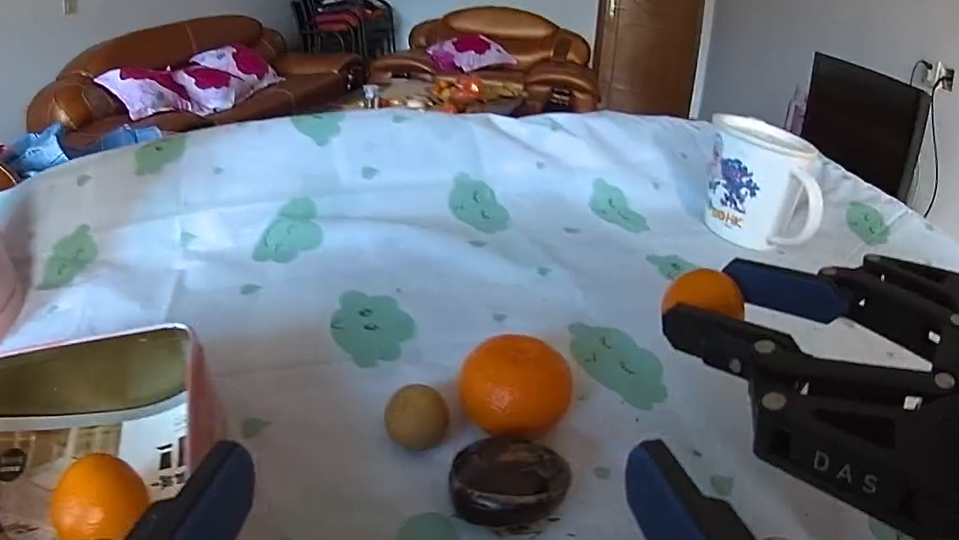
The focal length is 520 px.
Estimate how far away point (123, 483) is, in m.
0.15
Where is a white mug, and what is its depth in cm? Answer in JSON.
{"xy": [760, 167], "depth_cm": 33.9}
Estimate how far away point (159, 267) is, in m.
0.32
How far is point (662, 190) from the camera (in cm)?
43.3
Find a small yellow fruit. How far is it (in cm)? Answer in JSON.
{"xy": [417, 413], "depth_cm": 19.8}
